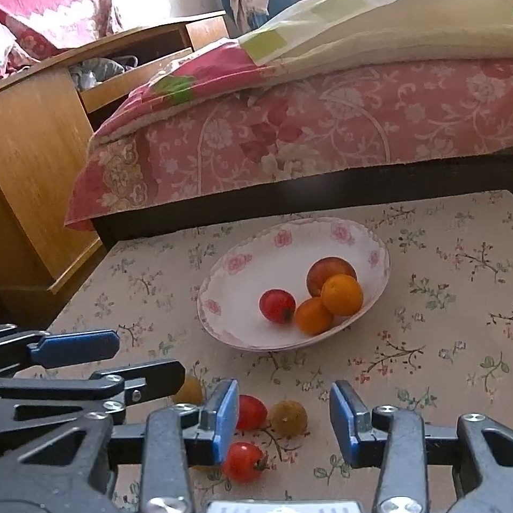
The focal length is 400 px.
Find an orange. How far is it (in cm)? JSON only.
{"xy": [339, 293], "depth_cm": 30.1}
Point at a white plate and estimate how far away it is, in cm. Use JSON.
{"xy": [277, 259], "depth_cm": 42.5}
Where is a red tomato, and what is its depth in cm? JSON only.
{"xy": [244, 462], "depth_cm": 24.7}
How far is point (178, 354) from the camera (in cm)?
37.5
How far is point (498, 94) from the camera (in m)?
0.343
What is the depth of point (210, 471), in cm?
27.0
